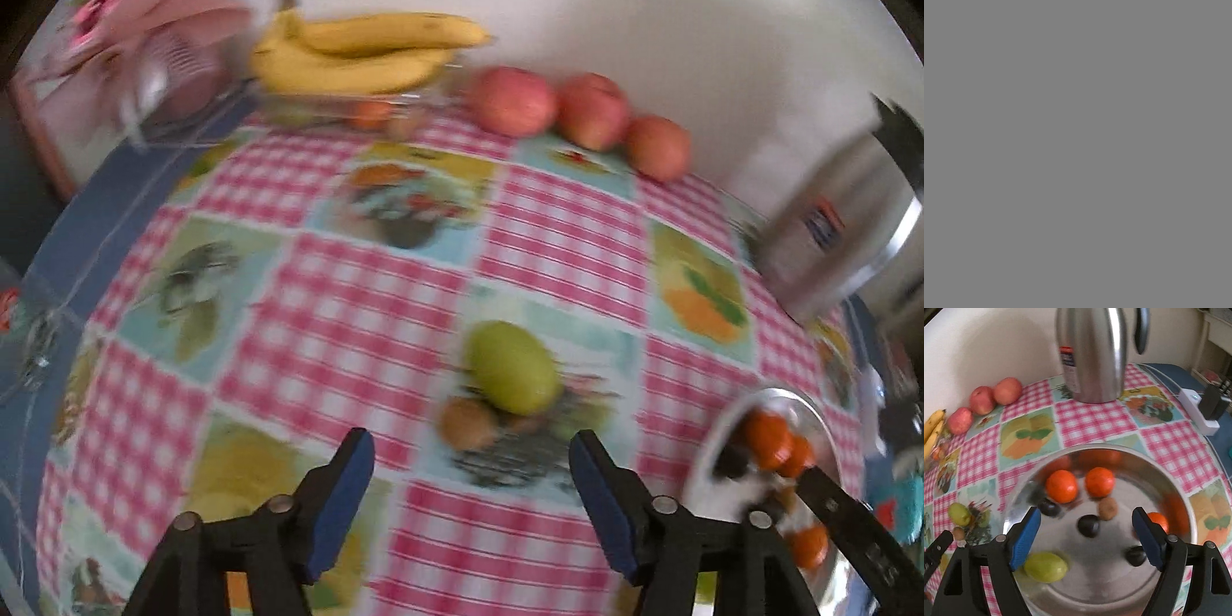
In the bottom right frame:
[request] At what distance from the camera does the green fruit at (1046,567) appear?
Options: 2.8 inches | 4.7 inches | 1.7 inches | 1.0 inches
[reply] 4.7 inches
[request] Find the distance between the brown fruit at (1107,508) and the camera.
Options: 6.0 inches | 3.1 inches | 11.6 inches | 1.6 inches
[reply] 6.0 inches
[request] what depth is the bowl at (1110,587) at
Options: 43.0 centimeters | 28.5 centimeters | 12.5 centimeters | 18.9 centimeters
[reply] 12.5 centimeters
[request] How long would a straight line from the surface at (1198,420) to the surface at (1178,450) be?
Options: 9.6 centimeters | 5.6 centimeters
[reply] 9.6 centimeters
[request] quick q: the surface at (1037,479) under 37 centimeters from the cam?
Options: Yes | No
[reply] Yes
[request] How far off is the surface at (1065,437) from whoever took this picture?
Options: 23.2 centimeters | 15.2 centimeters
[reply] 23.2 centimeters
